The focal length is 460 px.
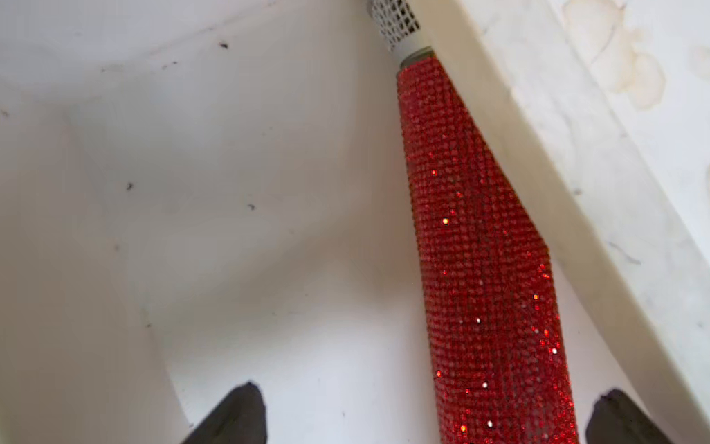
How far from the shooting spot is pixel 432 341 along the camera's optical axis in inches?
5.32

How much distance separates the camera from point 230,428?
94 mm

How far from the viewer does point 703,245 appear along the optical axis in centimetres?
9.0

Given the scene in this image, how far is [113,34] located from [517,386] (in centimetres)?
15.0

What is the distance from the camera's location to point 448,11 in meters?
0.088

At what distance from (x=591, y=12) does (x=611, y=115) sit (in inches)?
1.12

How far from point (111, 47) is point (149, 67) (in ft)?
0.064

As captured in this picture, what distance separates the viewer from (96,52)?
151mm

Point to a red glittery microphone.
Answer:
(490, 289)

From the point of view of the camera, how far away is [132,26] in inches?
5.79

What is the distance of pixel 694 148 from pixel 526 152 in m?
0.041

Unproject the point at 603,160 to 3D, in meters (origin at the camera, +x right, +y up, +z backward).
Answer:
(0.045, 0.010, -0.078)

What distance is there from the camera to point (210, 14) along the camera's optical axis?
157 mm

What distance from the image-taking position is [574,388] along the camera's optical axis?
140mm

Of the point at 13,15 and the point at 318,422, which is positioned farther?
the point at 318,422

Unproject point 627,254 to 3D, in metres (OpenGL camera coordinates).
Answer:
(0.048, -0.005, -0.077)

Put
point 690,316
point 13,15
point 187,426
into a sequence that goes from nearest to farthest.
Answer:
point 690,316
point 13,15
point 187,426

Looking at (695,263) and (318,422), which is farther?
(318,422)
